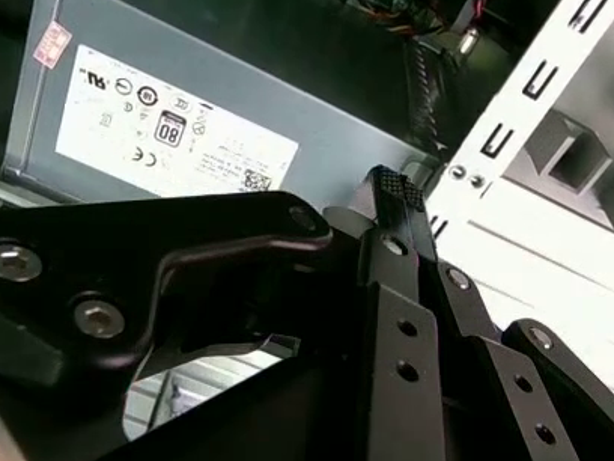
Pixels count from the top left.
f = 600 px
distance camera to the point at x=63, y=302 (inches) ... 2.9
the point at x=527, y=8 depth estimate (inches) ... 6.9
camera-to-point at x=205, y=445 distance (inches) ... 2.7
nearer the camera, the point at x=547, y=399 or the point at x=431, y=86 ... point at x=547, y=399
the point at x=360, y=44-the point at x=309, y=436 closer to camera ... point at x=309, y=436
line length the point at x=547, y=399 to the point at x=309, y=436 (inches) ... 1.6
